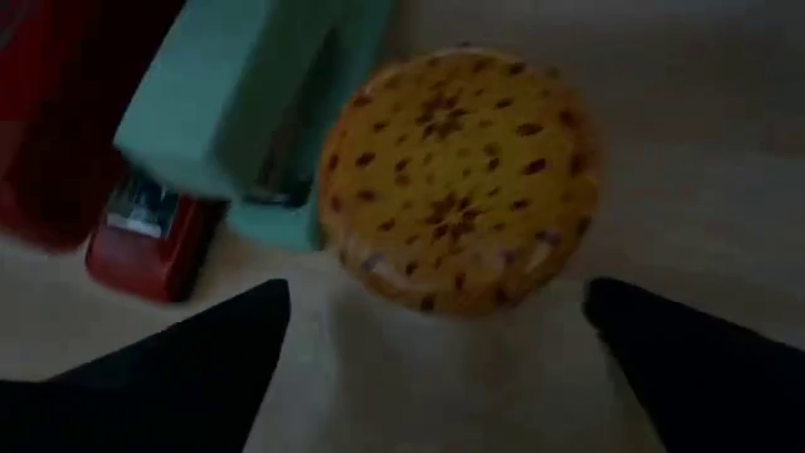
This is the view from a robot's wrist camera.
**In the wrist camera image, does the gripper need to move up or down to point straight at the red stapler seen at (76, 139)?**
Up

**In the wrist camera image, does the gripper need to move up or down to point straight at the teal stapler seen at (252, 113)?**
Up

**In the wrist camera image, does the gripper need to move up or down to point straight at the round yellow speckled tin seen at (455, 176)?**
Up

